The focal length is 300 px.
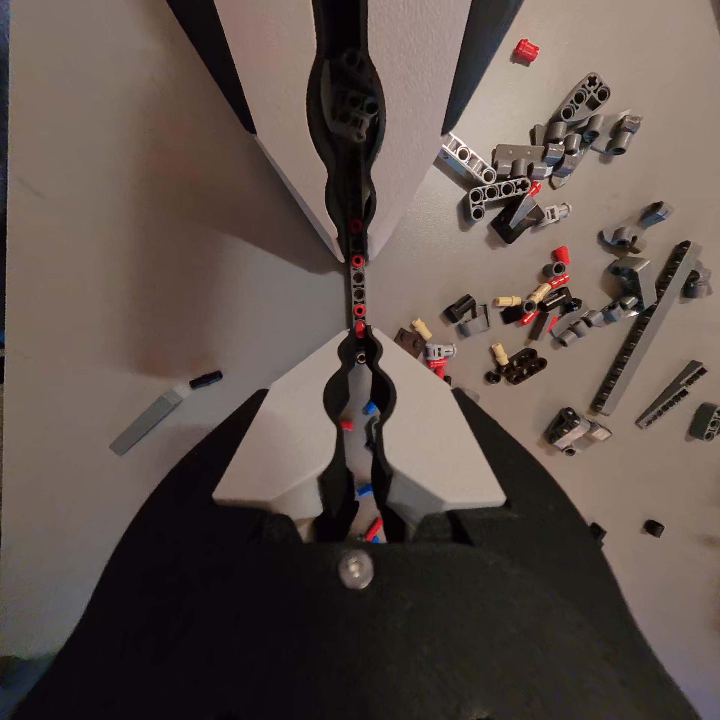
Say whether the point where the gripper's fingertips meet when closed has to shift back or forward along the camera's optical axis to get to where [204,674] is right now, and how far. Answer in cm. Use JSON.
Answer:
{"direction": "back", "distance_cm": 11.3}

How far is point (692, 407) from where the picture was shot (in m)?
0.189

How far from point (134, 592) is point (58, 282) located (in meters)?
0.167

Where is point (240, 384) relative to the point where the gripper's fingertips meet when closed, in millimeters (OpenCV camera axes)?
(-66, 28, 13)

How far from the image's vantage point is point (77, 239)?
14.5 centimetres

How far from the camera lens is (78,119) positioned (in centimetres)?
13.5

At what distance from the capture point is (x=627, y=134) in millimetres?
146

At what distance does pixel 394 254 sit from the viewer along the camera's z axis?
0.157 metres

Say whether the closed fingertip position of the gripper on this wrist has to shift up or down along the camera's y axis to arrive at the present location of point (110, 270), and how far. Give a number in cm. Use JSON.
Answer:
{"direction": "up", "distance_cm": 2.9}

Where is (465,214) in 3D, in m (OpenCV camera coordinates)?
(0.054, -0.074, 0.154)

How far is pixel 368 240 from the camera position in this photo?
0.133 metres

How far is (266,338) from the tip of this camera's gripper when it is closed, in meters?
0.052

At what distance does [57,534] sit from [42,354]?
4.20 inches

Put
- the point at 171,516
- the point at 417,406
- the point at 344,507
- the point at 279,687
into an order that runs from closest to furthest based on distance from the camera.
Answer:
the point at 279,687 → the point at 171,516 → the point at 417,406 → the point at 344,507

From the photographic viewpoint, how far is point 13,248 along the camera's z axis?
143mm

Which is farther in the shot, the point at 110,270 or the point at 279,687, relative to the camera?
the point at 110,270

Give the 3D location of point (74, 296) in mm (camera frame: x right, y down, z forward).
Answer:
(-142, -32, 150)

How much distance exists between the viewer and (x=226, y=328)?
159mm

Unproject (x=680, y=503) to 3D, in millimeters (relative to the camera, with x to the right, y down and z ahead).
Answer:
(215, 96, 203)

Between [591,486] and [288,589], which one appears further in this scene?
[591,486]

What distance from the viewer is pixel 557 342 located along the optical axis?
17.4 centimetres

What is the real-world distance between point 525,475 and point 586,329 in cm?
13.5

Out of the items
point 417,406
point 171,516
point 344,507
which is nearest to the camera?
point 171,516

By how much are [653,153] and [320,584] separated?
0.238m

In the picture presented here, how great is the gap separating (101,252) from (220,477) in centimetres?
14.7

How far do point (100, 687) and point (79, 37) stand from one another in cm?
21.9

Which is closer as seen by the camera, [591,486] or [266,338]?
[266,338]
